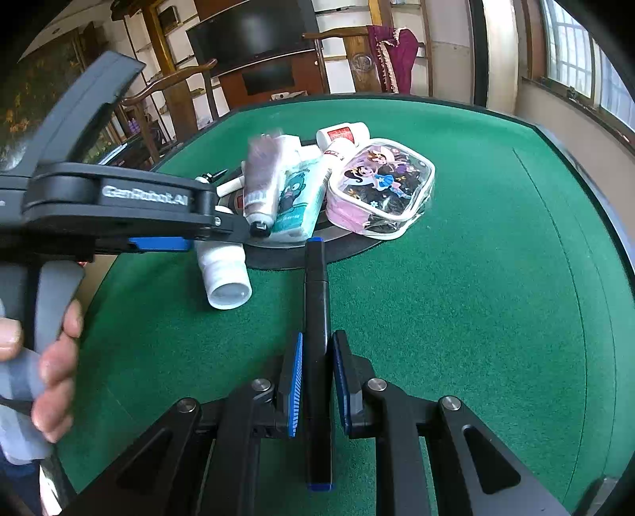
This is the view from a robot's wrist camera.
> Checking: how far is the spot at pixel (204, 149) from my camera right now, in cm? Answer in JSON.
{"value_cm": 40.6}
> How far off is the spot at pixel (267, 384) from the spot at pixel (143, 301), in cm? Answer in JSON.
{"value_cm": 17.4}
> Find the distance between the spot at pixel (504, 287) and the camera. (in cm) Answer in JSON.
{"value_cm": 12.8}
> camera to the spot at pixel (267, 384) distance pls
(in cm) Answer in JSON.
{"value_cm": 7.9}
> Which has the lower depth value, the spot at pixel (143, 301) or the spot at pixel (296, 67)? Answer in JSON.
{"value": "spot at pixel (143, 301)"}
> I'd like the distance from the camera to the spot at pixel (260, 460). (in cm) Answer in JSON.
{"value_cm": 9.9}
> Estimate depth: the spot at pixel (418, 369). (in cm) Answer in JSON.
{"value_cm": 11.4}
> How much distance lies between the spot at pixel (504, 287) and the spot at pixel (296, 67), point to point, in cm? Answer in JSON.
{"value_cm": 234.4}
